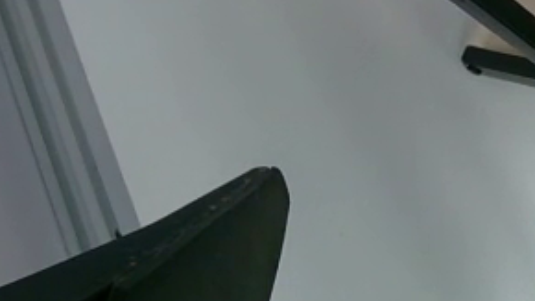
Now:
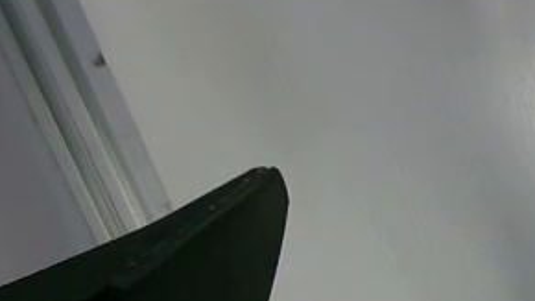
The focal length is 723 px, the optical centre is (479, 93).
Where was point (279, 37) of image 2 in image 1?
[301, 284]
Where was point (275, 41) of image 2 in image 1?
[298, 287]
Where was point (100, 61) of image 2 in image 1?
out of view
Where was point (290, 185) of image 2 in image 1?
out of view
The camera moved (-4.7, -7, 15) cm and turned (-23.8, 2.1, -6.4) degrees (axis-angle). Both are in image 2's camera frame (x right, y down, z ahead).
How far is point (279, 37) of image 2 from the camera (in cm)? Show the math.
Match in image 1: (301, 284)
Lens distortion: small
Without the rotation = (301, 284) rotated by (23.8, -2.1, 6.4) degrees = (272, -43)
Disparity in y = -43 − 37 = -80 px
Pixels from centre = -43 − 93 = -136 px
Depth = (focal length × move down − pixels from centre × move ahead) / disparity = (723 × (-7) − (-136) × 15) / (-80) = (-5061 − (-2040)) / (-80) = -3021 / (-80) = 37.8 cm
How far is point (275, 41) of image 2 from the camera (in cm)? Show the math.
Match in image 1: (298, 287)
Lens distortion: small
Without the rotation = (298, 287) rotated by (23.8, -2.1, 6.4) degrees = (269, -40)
Disparity in y = -40 − 41 = -81 px
Pixels from centre = -40 − 93 = -133 px
Depth = (focal length × move down − pixels from centre × move ahead) / disparity = (723 × (-7) − (-133) × 15) / (-81) = (-5061 − (-1995)) / (-81) = -3066 / (-81) = 37.9 cm
